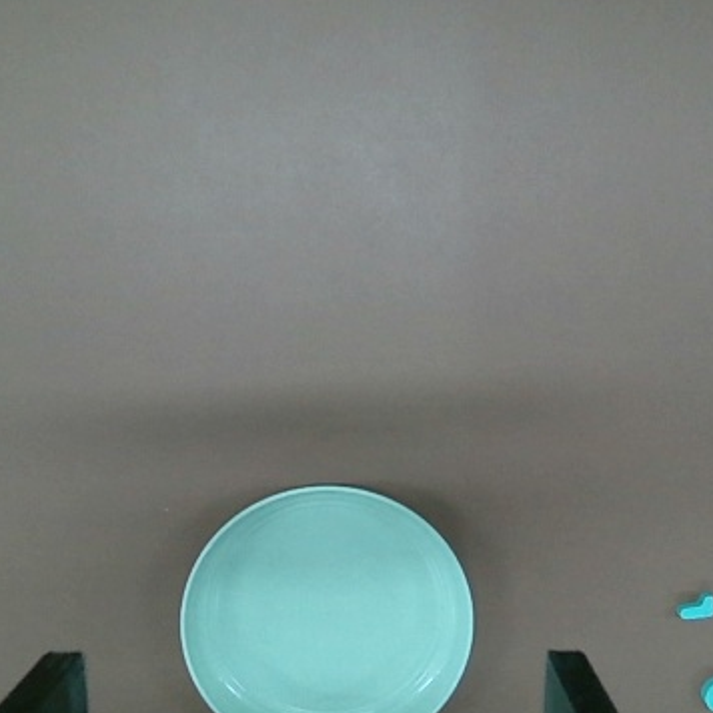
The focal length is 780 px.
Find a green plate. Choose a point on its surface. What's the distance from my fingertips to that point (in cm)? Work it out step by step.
Where the fingertips would meet: at (318, 668), depth ≈ 16.4 cm
Green plate: at (327, 605), depth ≈ 54.6 cm
Forward = object depth - fingertip depth = 54.6 - 16.4 = 38.2 cm
Right of the fingertips ≈ -1.7 cm
Down from the fingertips ≈ 10.0 cm
Straight-line distance = sqrt(forward^2 + right^2 + down^2) = sqrt(38.2^2 + (-1.7)^2 + 10.0^2) = 39.5 cm
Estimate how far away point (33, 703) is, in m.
0.127
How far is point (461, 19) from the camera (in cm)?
49.2
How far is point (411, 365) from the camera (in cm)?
52.5
